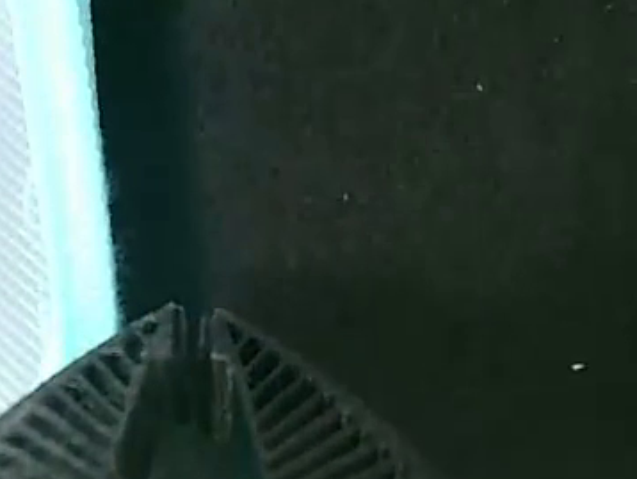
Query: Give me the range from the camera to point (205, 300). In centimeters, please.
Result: around 15.2 centimeters
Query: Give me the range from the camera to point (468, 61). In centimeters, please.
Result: around 15.3 centimeters
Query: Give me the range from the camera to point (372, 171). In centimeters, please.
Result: around 15.2 centimeters
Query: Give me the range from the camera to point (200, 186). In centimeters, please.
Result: around 15.2 centimeters
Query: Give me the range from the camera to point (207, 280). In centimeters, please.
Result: around 15.2 centimeters
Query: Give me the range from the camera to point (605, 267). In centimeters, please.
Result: around 15.2 centimeters
